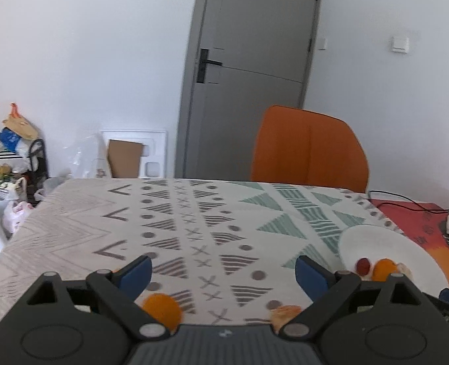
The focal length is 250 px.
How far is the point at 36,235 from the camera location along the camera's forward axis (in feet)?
0.888

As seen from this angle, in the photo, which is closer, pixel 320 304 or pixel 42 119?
pixel 320 304

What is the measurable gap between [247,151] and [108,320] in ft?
5.801

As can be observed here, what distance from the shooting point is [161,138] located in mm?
1619

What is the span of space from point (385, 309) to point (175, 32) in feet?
5.569

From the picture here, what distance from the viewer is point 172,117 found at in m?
1.600

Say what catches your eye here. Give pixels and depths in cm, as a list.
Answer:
- unpeeled orange fruit (163, 310): 18.6 cm

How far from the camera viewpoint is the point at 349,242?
0.322 m

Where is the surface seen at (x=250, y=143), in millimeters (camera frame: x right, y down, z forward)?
(188, -288, 1774)

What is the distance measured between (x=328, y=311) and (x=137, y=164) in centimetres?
167.2

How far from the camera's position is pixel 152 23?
4.277ft

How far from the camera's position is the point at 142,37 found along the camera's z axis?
1329mm

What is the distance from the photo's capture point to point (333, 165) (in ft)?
2.757

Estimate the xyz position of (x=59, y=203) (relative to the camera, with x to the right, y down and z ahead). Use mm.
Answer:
(-285, 32, 354)

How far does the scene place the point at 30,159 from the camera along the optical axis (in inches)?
49.22

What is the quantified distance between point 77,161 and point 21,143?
452 mm

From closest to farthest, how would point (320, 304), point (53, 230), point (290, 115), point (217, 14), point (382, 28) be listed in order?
point (320, 304) < point (53, 230) < point (290, 115) < point (382, 28) < point (217, 14)

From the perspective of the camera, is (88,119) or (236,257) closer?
(236,257)
